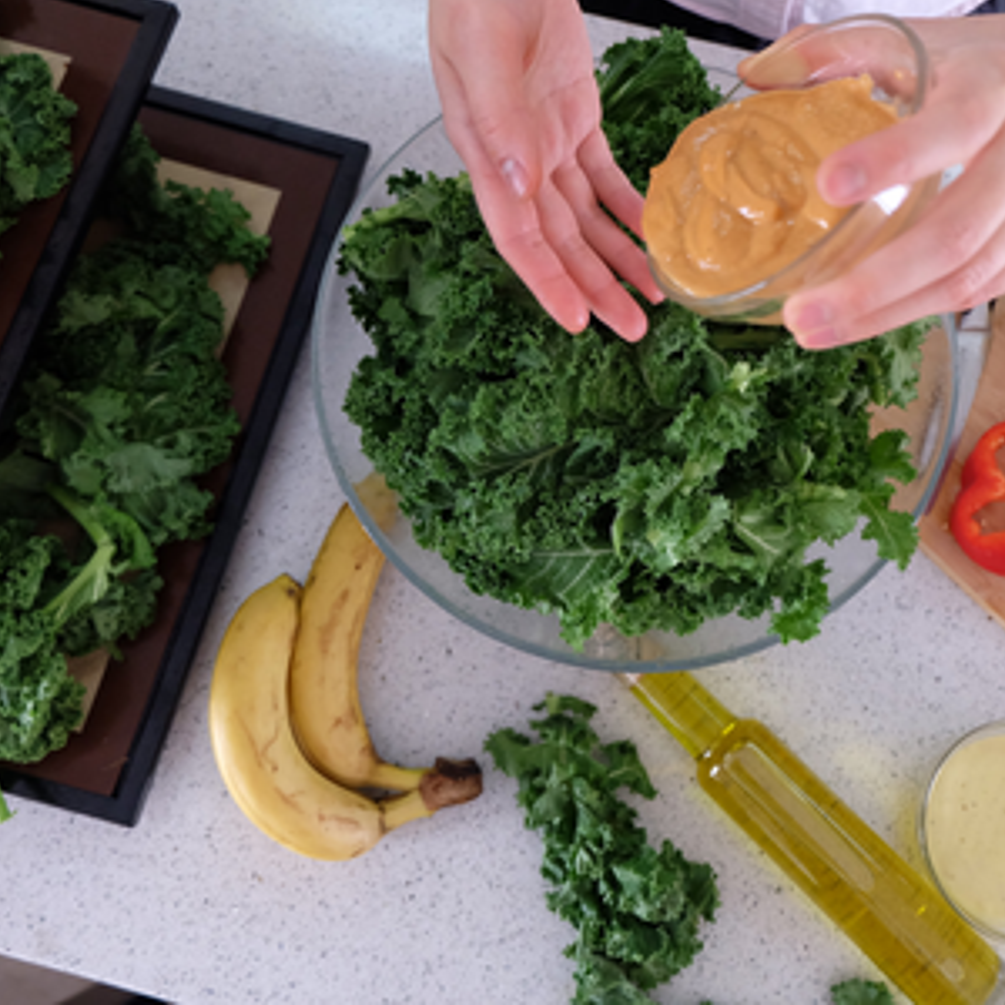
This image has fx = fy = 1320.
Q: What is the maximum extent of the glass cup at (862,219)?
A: about 10.1 centimetres
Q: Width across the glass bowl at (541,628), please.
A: about 26.0 centimetres
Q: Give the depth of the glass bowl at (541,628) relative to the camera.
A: about 58.3 centimetres
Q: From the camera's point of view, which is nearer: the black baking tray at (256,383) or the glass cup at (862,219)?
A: the glass cup
